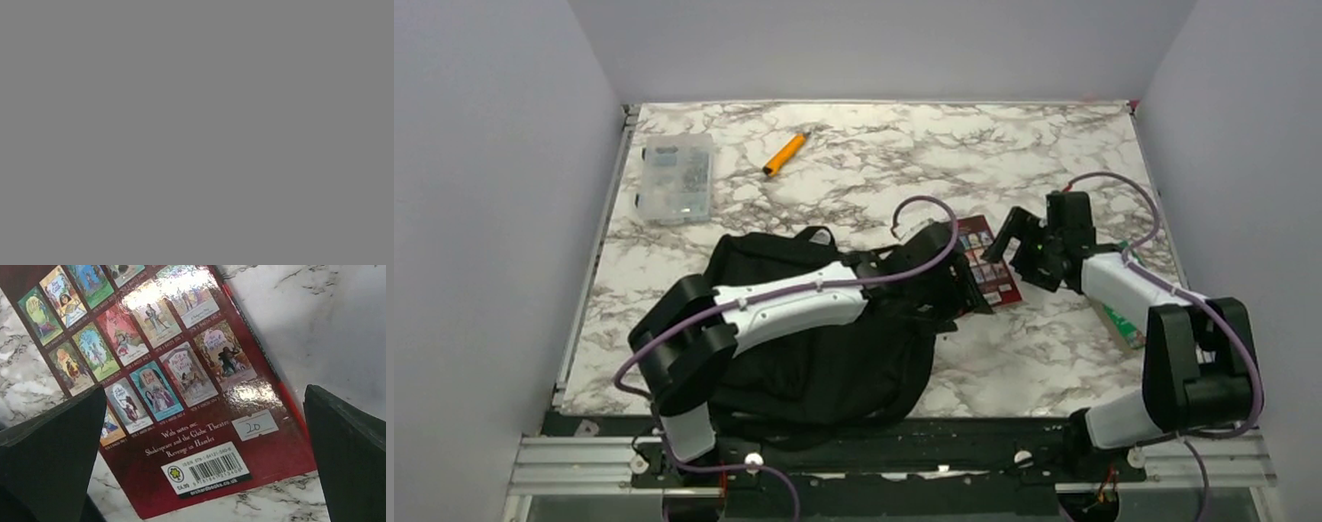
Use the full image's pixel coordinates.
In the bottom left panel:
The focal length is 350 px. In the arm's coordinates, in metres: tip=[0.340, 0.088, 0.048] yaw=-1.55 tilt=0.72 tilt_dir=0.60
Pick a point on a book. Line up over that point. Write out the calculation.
Book: pixel (153, 337)
Spot straight below the gripper: (229, 373)
Gap right in the picture ≈ -0.044 m
Gap up in the picture ≈ 0.015 m
Picture right, in the arm's axes = (cos(yaw), sin(yaw)) = (cos(-1.55), sin(-1.55)) = (0.021, -1.000)
Picture up, in the arm's axes = (-sin(yaw), cos(yaw)) = (1.000, 0.021)
Move = gap right × picture right + gap up × picture up = -0.044 × (0.021, -1.000) + 0.015 × (1.000, 0.021) = (0.014, 0.044) m
Goal = tip + move = (0.340, 0.088) + (0.014, 0.044) = (0.354, 0.132) m
Distance to move = √(0.014² + 0.044²) = 0.046 m
Already lined up (within 0.02 m)? 0.046 ≥ 0.02, so no
